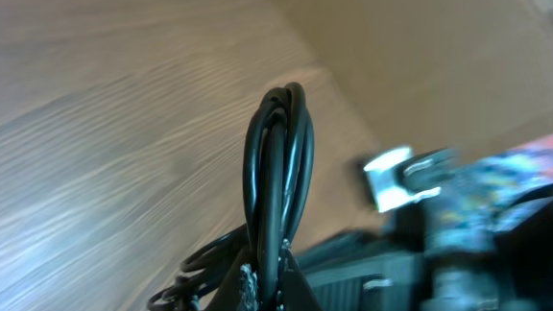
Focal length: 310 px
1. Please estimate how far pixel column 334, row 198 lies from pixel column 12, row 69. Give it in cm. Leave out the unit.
59.5
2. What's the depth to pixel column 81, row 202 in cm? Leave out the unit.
40.4
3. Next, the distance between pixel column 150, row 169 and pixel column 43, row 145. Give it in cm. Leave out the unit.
13.9
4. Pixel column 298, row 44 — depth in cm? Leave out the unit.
83.9
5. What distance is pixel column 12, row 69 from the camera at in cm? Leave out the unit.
41.9
